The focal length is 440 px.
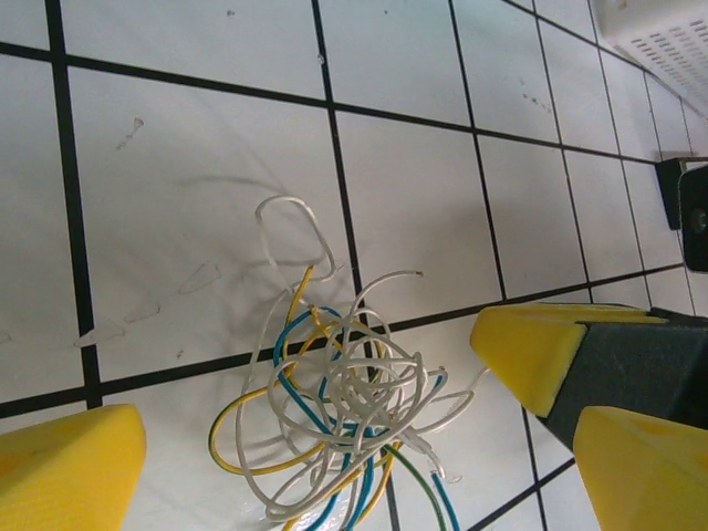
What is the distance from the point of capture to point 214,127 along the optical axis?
0.158 metres

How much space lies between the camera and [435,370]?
0.204 metres

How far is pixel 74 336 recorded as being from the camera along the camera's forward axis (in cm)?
12.3

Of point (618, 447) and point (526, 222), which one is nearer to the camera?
point (618, 447)

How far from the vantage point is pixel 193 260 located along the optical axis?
5.76 inches

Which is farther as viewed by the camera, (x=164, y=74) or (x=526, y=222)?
(x=526, y=222)

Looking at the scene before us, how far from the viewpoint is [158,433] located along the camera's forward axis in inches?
5.21

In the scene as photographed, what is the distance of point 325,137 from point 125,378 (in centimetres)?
12.0

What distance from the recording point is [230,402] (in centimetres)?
14.7

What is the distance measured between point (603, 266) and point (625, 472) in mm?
280

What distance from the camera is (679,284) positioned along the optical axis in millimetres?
408

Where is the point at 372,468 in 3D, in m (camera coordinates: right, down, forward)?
(0.007, 0.070, 0.153)

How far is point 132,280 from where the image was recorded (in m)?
0.134

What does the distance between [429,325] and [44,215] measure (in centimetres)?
15.5

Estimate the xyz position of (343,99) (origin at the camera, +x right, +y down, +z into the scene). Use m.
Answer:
(-0.004, -0.076, 0.196)

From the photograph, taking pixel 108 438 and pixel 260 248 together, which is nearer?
pixel 108 438

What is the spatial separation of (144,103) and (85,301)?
0.067 meters

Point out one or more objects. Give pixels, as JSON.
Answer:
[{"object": "cables", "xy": [332, 409]}]
